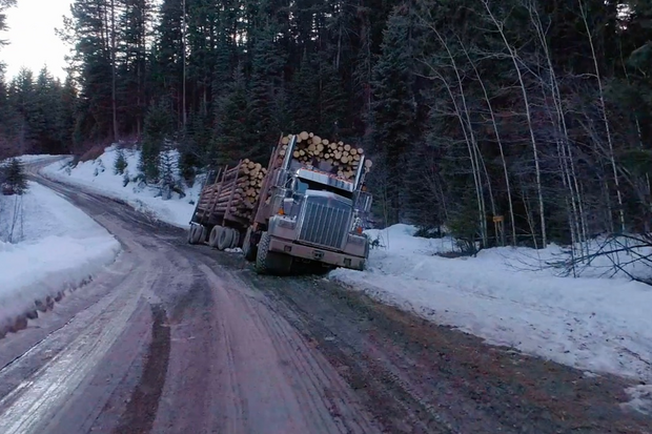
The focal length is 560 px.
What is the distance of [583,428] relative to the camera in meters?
4.25

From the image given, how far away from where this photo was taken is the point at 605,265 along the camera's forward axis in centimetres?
1155

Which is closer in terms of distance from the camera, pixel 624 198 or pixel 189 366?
pixel 189 366

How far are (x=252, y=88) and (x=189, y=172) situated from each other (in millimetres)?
10181

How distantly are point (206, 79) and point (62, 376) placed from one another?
55.0 meters

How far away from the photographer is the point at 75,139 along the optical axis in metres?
68.0

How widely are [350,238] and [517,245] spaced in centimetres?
779

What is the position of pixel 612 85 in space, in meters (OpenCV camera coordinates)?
(5.90, -2.71, 11.46)

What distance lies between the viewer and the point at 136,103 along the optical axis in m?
62.0

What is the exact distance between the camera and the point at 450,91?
20.1 m

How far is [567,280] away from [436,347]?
4933 mm

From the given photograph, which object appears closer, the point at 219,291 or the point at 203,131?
the point at 219,291

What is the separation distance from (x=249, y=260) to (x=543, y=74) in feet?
34.8

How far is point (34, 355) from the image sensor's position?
6.00 metres

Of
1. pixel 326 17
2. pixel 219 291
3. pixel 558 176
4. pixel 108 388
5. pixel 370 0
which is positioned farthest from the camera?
pixel 326 17

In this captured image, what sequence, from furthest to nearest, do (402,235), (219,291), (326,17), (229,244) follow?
1. (326,17)
2. (402,235)
3. (229,244)
4. (219,291)

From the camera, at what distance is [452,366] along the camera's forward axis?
233 inches

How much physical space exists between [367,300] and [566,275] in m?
4.29

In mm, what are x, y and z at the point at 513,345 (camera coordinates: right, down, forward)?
(2275, 1555, 6746)

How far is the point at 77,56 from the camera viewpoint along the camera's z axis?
62188mm

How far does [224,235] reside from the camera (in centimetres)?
2192

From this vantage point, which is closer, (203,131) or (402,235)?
(402,235)

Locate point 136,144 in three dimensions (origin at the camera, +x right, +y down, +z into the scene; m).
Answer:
(-19.30, -7.38, 56.59)
